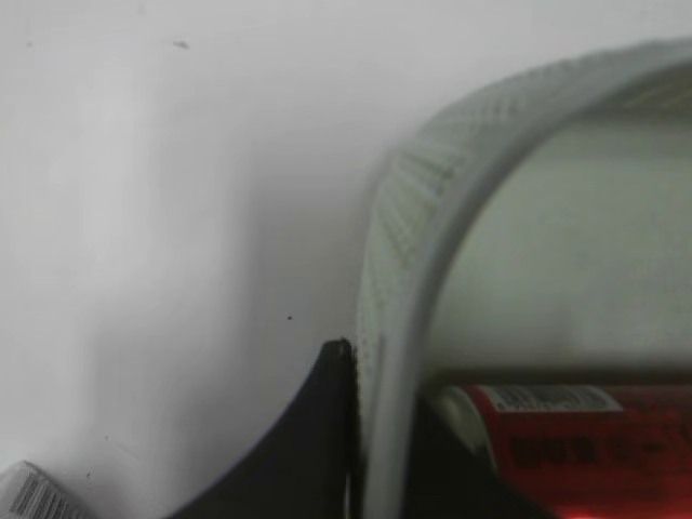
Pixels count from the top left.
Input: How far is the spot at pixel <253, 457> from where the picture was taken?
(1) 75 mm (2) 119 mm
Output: 1
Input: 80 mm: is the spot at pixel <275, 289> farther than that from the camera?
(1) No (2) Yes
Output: 2
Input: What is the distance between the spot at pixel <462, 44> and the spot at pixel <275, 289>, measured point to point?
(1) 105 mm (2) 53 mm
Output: 1
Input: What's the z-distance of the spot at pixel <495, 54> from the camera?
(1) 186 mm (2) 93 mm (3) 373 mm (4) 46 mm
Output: 1
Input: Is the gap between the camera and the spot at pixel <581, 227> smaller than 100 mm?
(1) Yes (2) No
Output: 2
